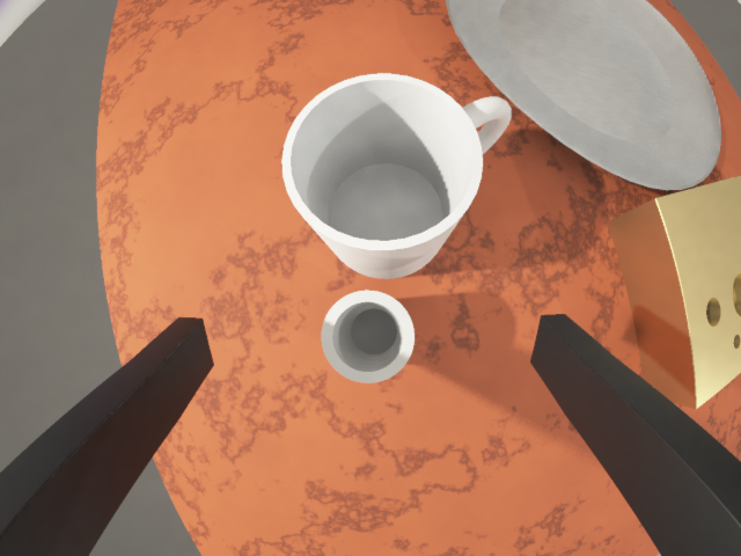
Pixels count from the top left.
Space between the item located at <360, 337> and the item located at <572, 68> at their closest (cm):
12.9cm
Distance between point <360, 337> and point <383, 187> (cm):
8.2cm
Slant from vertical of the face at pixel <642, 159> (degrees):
68 deg
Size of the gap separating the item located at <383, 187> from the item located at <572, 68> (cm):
3.1cm
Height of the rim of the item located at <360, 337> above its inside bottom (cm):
4.9cm
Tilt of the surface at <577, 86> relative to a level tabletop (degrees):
0 deg
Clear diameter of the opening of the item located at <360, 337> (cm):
2.7cm
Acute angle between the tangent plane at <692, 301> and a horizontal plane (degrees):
0 deg
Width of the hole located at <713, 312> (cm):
1.6cm
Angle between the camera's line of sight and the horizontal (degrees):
83 deg
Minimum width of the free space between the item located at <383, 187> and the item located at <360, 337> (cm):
1.0cm
